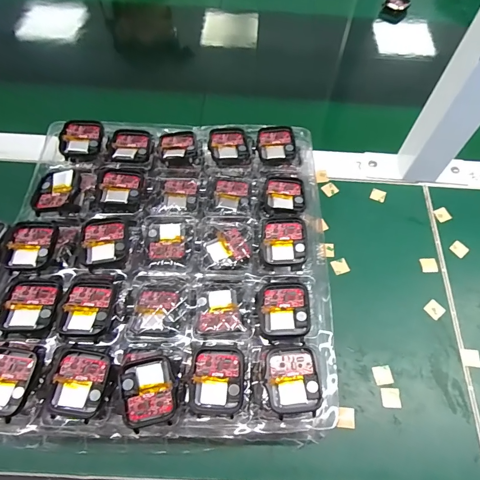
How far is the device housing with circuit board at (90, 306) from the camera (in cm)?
25.0
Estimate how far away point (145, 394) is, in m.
0.22
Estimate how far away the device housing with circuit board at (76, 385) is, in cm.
23.0
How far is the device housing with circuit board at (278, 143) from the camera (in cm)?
32.9
